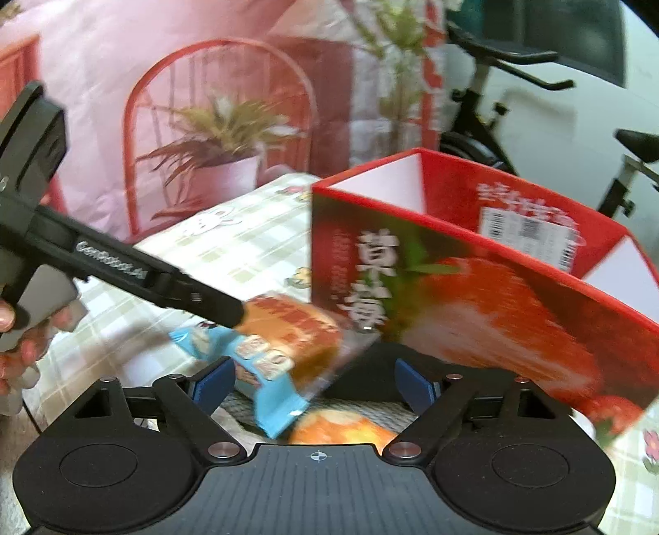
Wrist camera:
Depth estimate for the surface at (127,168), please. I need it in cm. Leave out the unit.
44

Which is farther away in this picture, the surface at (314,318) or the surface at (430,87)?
surface at (430,87)

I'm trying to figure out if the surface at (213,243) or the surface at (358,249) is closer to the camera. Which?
surface at (358,249)

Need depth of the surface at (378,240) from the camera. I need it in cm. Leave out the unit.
20

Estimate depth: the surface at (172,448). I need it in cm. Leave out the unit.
5

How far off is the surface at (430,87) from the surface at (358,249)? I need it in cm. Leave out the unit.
88

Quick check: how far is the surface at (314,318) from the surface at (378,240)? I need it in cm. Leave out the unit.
7

